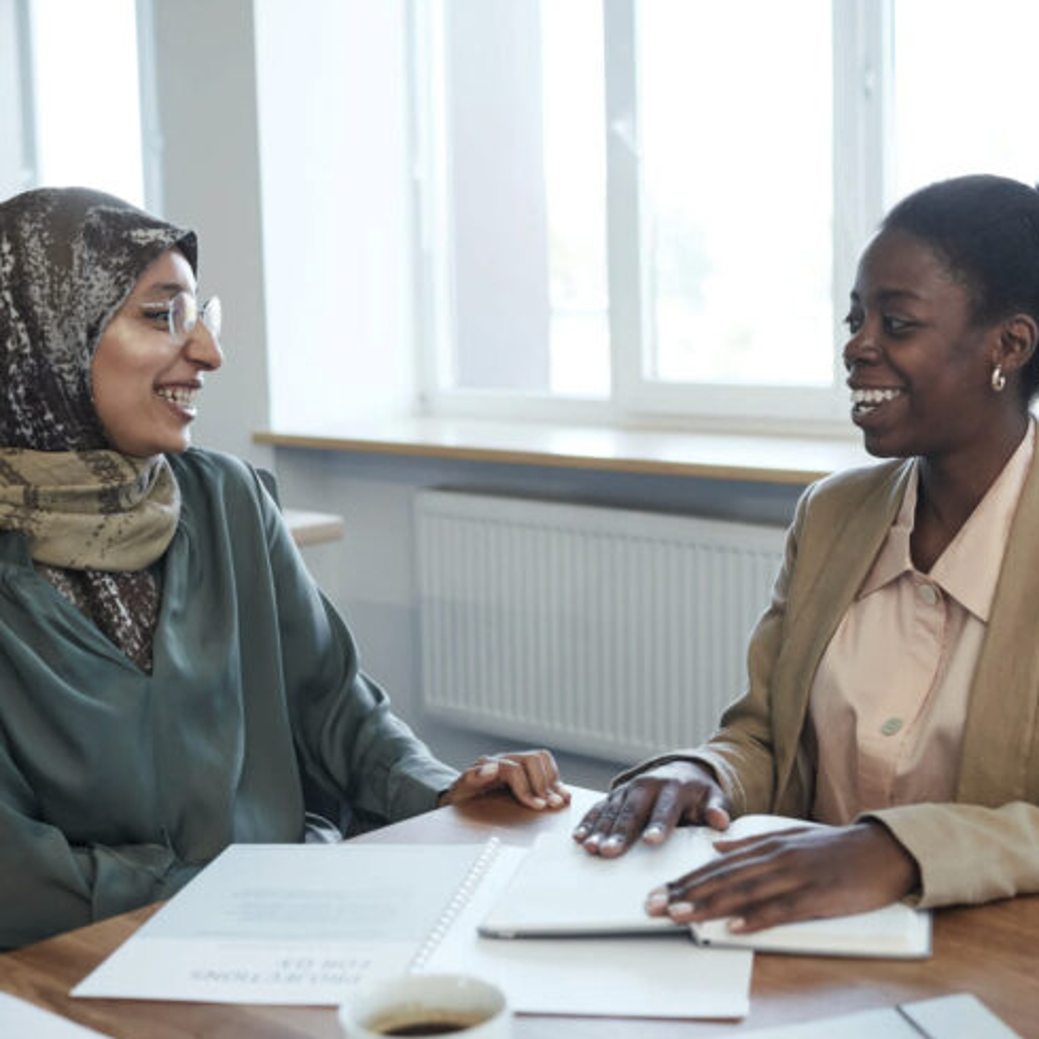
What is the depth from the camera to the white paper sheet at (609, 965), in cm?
101.9
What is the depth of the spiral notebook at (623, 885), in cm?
109.0
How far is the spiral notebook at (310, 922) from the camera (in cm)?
110.6
